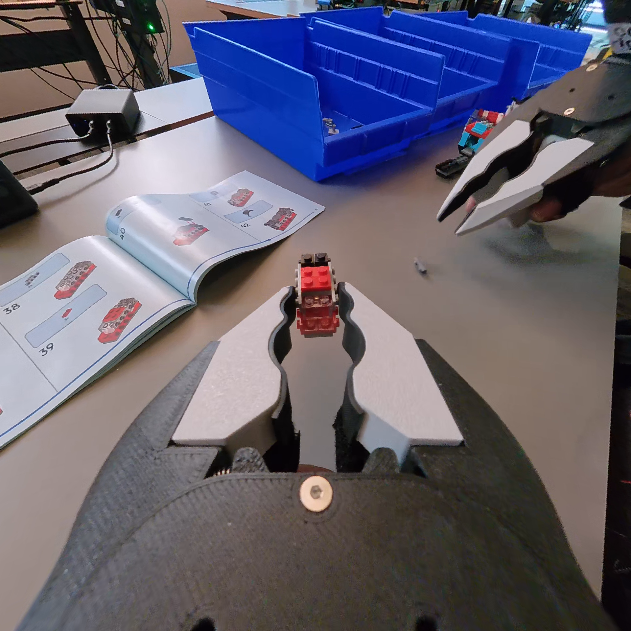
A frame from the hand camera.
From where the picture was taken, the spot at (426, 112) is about 14.0 inches away.
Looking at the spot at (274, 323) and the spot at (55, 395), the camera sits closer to the spot at (274, 323).
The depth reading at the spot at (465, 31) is 17.8 inches.
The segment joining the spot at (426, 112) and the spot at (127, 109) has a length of 16.6 inches.
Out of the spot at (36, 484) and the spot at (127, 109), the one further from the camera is the spot at (127, 109).
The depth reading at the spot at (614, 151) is 7.4 inches.
